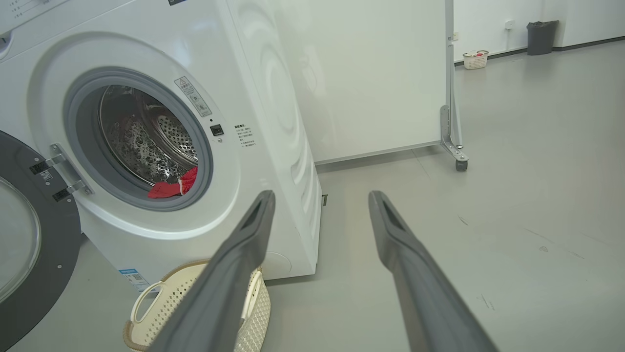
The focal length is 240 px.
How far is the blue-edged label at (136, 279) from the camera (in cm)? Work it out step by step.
Real size ~ 8.5 cm
Edge pixels: (126, 269), (145, 288)
Size in pixels = sqrt((145 - 126)**2 + (288 - 269)**2) = 27 px
Distance from the camera = focal length * real size / size in pixels = 240 * 8.5 / 27 = 75.6 cm
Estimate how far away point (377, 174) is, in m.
1.13
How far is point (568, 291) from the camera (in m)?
0.49
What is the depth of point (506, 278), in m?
0.55
